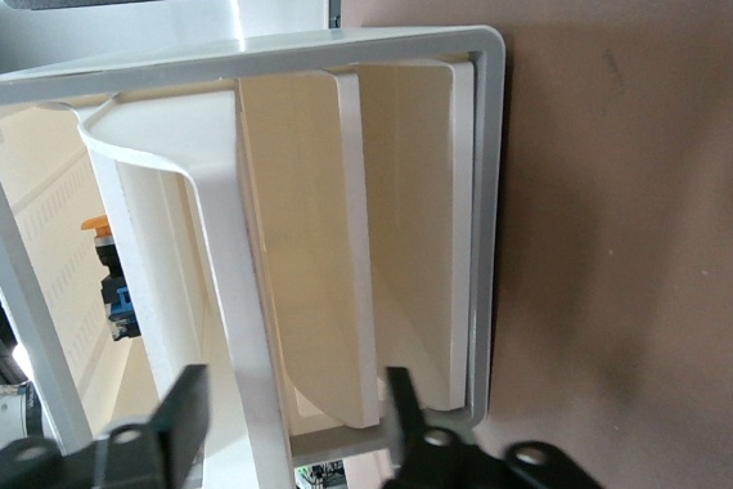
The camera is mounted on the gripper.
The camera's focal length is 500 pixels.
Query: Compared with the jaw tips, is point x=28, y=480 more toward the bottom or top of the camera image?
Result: bottom
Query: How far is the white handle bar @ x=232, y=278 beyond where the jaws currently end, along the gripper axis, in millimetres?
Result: roughly 23 mm
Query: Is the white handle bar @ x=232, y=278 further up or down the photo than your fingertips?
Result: up
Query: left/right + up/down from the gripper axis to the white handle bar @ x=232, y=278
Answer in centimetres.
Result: left: 2.4 cm / up: 3.9 cm
